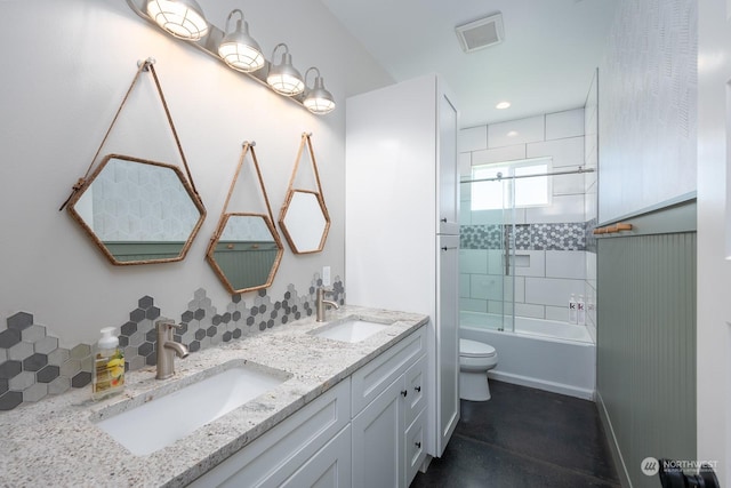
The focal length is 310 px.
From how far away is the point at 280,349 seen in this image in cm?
121

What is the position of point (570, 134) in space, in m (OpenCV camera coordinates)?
(2.15, -1.15, 3.22)

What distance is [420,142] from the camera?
175 cm

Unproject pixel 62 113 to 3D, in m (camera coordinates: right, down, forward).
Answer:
(-0.84, -0.36, 0.85)

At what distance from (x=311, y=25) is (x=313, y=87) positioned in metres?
0.35

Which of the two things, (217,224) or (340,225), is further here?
(340,225)

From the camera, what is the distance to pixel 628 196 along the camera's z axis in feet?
4.65

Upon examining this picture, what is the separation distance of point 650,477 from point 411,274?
122 cm

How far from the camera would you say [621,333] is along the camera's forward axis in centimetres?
154

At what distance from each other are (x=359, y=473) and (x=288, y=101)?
5.51 feet

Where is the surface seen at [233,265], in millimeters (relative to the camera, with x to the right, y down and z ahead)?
(-567, 93, 1321)

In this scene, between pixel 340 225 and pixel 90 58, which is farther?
pixel 340 225

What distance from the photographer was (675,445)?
89 centimetres

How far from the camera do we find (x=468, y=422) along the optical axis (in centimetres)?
217

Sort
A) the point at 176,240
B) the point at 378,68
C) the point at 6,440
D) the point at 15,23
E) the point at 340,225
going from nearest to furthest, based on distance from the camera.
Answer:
the point at 6,440 → the point at 15,23 → the point at 176,240 → the point at 340,225 → the point at 378,68

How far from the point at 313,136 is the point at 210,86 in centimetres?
62

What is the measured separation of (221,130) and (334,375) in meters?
1.06

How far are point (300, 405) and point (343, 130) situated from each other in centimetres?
165

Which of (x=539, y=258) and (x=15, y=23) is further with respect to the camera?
(x=539, y=258)

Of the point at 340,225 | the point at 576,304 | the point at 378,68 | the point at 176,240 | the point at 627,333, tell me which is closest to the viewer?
the point at 176,240

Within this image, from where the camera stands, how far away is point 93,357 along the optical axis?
2.84 feet

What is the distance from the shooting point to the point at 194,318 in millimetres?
1174

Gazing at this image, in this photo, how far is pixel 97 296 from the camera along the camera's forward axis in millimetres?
927
